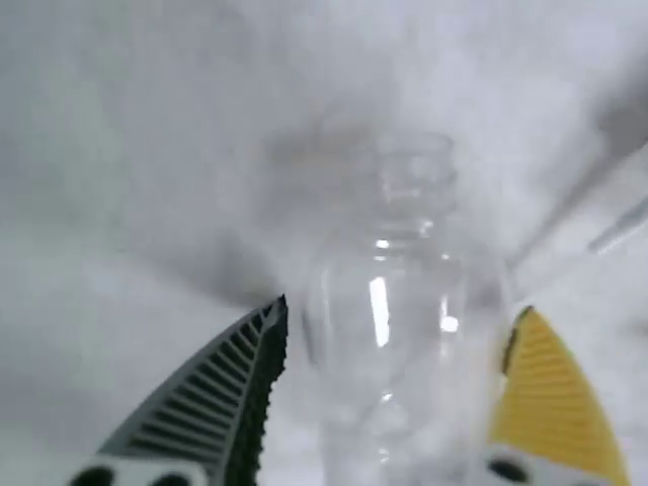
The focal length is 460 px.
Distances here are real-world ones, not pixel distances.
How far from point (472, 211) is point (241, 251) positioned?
0.059 metres

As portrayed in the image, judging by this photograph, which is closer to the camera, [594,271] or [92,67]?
[92,67]

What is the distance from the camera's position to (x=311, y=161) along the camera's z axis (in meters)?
0.107

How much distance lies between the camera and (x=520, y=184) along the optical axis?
110mm

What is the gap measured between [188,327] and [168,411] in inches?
1.74

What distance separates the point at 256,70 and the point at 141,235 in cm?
5.1

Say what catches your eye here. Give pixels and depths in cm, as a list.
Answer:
- uncapped bottle (405,201): 11.3 cm

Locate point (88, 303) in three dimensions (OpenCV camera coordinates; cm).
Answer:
(-6.4, 1.6, 12.5)

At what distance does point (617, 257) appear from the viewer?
0.388 feet

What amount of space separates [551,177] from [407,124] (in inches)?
1.46

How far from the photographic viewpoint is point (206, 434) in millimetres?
83

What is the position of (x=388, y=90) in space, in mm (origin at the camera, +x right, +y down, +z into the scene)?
(14, -33, 100)

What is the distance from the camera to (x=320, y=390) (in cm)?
14.0

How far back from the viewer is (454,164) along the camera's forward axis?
0.107 m

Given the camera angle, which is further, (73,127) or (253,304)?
(253,304)

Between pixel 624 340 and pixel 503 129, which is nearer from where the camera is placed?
pixel 503 129

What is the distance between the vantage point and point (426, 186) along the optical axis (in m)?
0.110

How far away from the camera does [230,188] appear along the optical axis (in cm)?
11.0
